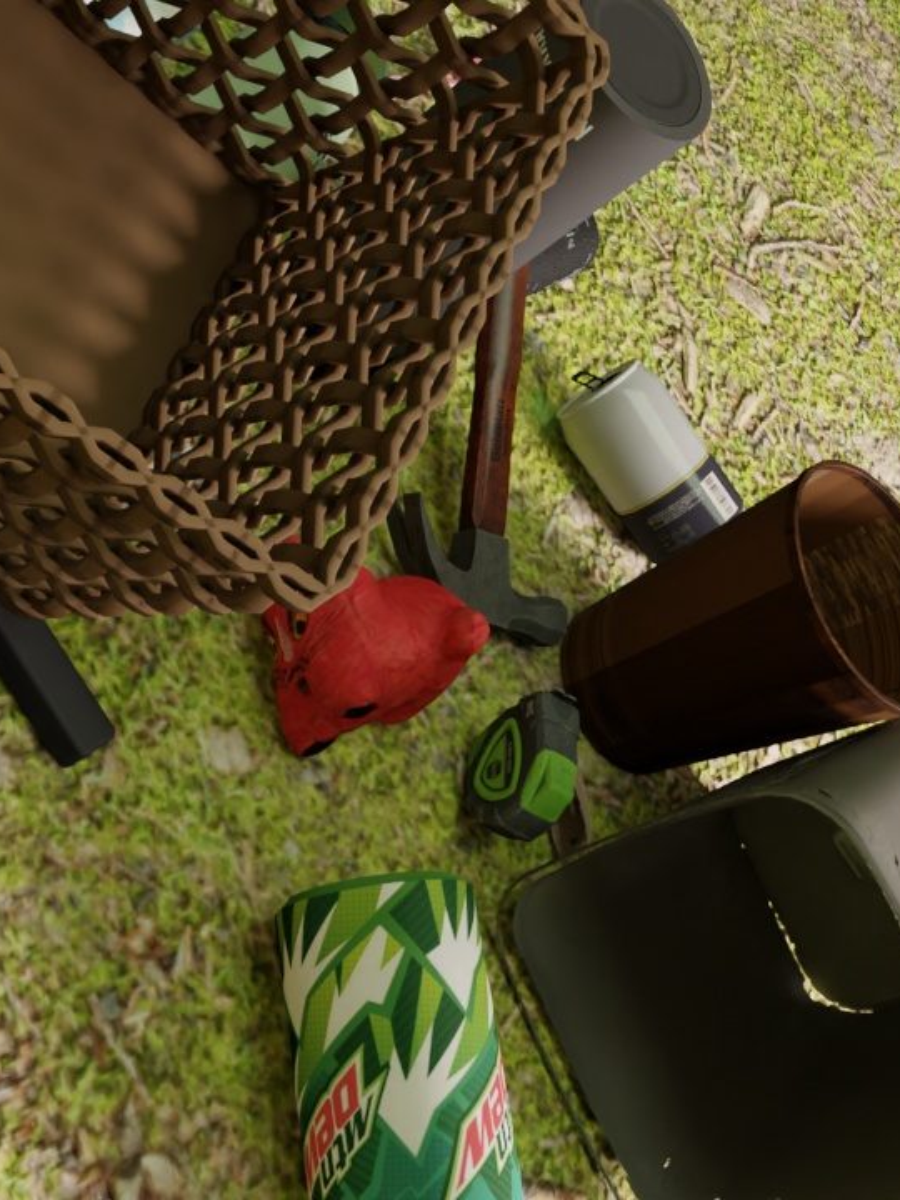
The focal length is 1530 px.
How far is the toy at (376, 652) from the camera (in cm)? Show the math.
Edges: (273, 699), (487, 620)
Real size ≈ 10.5 cm
Size in the image = √((487 − 273)² + (699 − 620)²) = 228 px
Distance from the camera = focal length × real size / size in the image = 1530 × 10.5 / 228 = 70.5 cm
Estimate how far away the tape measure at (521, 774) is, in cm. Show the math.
Edges: (528, 694), (528, 841)
Real size ≈ 7.1 cm
Size in the image = 841 − 694 = 147 px
Distance from the camera = focal length × real size / size in the image = 1530 × 7.1 / 147 = 73.9 cm
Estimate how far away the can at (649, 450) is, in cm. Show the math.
Edges: (586, 369), (700, 538)
Real size ≈ 12.0 cm
Size in the image = √((700 − 586)² + (538 − 369)²) = 204 px
Distance from the camera = focal length × real size / size in the image = 1530 × 12.0 / 204 = 90.0 cm
